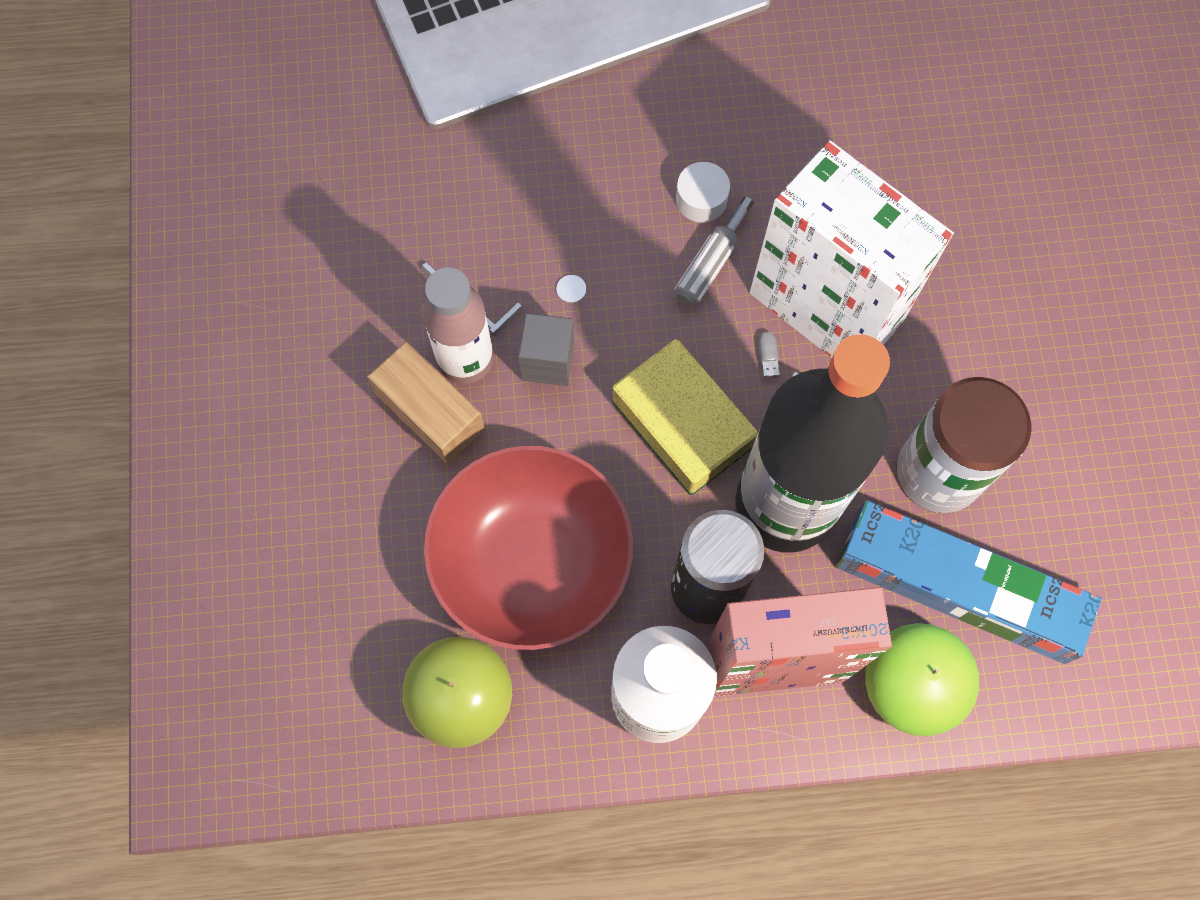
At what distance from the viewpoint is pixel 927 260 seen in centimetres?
90.4

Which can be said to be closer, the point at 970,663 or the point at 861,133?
the point at 970,663

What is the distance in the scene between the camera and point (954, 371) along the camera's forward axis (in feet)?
3.449

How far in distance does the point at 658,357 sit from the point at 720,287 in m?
0.096

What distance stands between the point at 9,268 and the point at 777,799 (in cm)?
115.3

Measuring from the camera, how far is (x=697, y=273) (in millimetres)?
1052

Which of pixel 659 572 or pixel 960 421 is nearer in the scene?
pixel 960 421

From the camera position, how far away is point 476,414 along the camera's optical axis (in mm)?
996

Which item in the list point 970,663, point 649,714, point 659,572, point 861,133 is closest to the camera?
point 649,714

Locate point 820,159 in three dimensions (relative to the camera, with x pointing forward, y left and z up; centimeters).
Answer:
(92.5, -14.9, 19.6)

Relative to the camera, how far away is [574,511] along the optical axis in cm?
100.8

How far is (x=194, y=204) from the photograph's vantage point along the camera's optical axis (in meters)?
1.090

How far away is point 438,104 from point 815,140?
30.6 centimetres

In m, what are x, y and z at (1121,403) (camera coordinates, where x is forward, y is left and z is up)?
(1.044, -0.398, 0.035)

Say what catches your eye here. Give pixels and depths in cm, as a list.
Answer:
- bottle [816, 447]: 80.8 cm
- screwdriver [711, 257]: 105.5 cm

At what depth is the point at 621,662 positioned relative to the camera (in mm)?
883

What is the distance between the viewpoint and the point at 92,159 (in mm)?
1783

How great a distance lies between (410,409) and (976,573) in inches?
16.57
